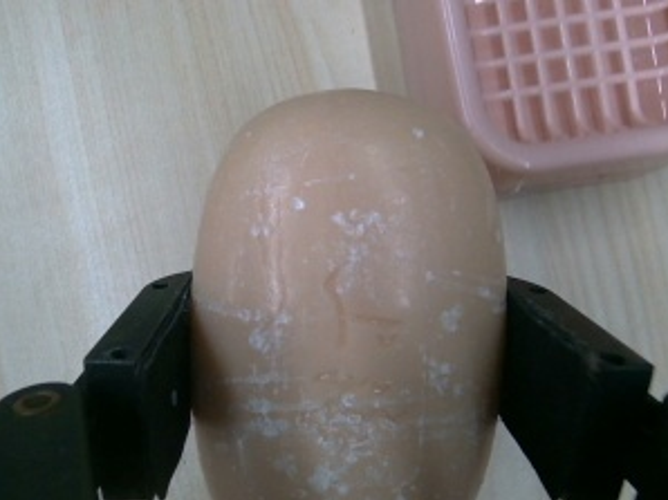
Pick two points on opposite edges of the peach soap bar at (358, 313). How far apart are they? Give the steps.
Actual span: about 4.9 cm
Opposite edges: (193, 313), (503, 313)
Apparent span = 503 - 193 = 310 px
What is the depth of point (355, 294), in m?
0.07
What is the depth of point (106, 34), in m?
0.16
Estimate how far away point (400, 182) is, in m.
0.07
